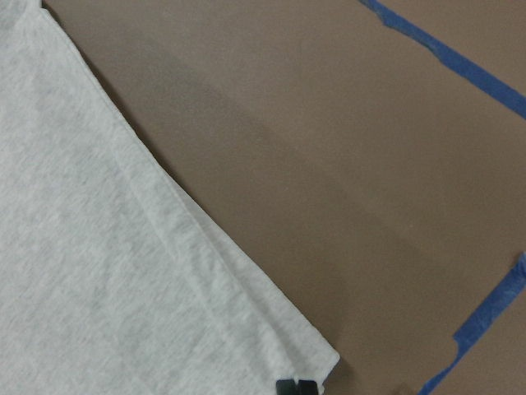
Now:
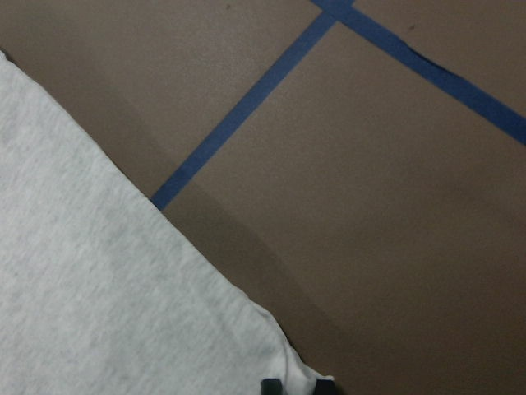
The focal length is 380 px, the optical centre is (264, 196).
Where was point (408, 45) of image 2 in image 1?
out of view
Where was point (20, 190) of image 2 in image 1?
out of view
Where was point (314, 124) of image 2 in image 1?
out of view
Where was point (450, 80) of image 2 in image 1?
out of view
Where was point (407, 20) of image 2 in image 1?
out of view
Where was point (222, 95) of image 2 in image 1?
out of view
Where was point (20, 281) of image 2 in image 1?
out of view
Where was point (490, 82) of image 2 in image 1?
out of view
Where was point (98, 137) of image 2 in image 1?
out of view
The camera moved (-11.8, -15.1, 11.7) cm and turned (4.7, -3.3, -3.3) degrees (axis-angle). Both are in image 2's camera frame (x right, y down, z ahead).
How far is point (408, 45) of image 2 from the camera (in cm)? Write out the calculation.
Match in image 1: out of view, so can't triangulate
Estimated depth ≈ 18.5 cm
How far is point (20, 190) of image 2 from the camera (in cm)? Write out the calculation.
Match in image 1: out of view, so can't triangulate
Estimated depth ≈ 22.0 cm
